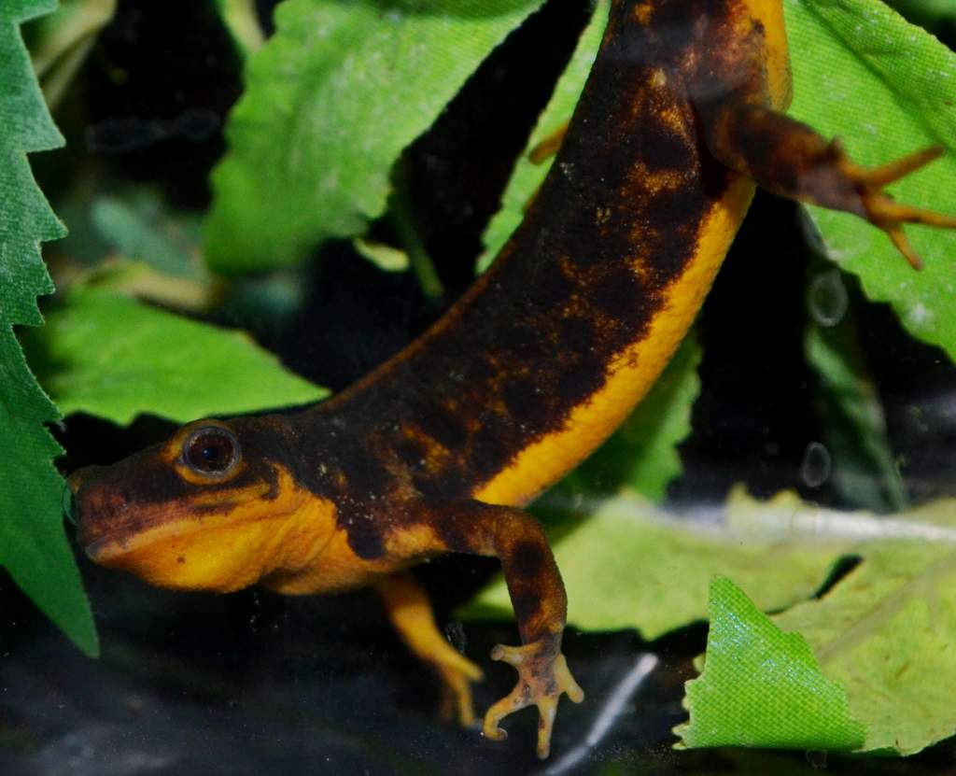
<question>Give me the range from the camera to the plastic plant leaf at (680, 563). In centimetres, please.</question>
<answer>13.1 centimeters</answer>
